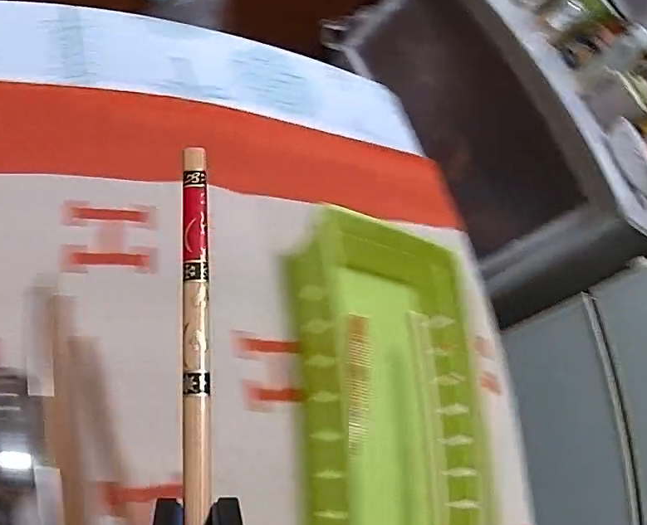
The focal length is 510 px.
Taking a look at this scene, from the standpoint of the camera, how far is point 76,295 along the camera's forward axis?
235mm

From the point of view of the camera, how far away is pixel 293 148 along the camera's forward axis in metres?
0.391

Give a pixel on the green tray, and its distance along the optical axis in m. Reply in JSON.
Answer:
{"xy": [309, 407], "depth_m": 0.276}

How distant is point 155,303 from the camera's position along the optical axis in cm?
25.9

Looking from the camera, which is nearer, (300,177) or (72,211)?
(72,211)

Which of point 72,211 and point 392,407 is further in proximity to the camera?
point 392,407

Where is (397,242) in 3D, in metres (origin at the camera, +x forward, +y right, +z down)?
(0.350, 0.051, -0.015)

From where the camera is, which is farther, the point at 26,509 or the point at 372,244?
the point at 372,244

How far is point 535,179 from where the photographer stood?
0.728 metres

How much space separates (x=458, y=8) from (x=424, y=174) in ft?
1.808

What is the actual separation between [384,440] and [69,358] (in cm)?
19.3

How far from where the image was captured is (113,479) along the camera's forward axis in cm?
20.2

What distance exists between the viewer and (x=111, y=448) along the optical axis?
0.209 metres

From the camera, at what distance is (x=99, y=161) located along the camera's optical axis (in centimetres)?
28.4

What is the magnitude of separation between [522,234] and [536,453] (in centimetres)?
32.0

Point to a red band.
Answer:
(195, 225)

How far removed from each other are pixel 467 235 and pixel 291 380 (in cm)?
60.1

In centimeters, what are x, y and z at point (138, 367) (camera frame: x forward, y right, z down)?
(23.6, -9.1, 5.1)

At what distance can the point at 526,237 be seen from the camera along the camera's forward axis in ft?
2.404
